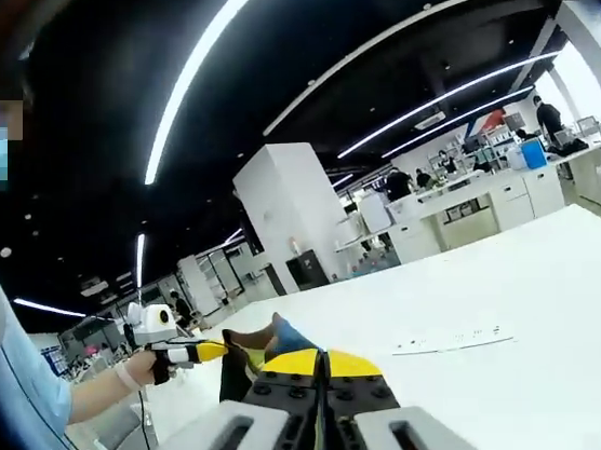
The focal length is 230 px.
The surface at x=390, y=187 and the surface at x=459, y=385: which is further from the camera?
Answer: The surface at x=390, y=187, it's more distant.
The surface at x=202, y=271 further away than the surface at x=252, y=208? (Y/N)
Answer: Y
Q: distance between the surface at x=349, y=145 and the surface at x=202, y=271? [m] Round it.
Answer: ~4.8 metres
the camera and the surface at x=349, y=145 more than 2.2 metres apart? (Y/N)
Answer: Y
Guess how far the surface at x=448, y=398 is from the lens. [m] Round it.
Answer: It's about 0.2 metres away.
Tell me how far into the scene the surface at x=237, y=329 sits, measured from the camera. [m] Round it.
Answer: The depth is 1.2 metres.
how far away is the surface at x=390, y=187 from the surface at x=448, y=398
[m] Round it.
Answer: About 4.0 metres apart.
